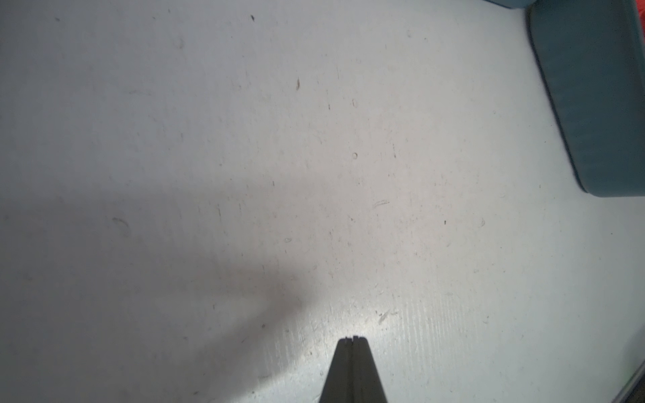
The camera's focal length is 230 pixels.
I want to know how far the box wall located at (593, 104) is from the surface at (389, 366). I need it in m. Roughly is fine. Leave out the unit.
0.29
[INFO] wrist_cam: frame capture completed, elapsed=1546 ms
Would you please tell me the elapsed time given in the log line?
1546 ms
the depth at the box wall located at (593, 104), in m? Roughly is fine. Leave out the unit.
0.22
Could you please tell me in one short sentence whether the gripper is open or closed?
The gripper appears to be closed.
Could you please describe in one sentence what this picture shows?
A scuffed, pale surface is seen from above, with dark pointed gripper tips at the bottom edge and parts of teal objects at the upper right.
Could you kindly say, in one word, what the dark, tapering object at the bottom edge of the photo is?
Gripper
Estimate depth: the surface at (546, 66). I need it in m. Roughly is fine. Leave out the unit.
0.23
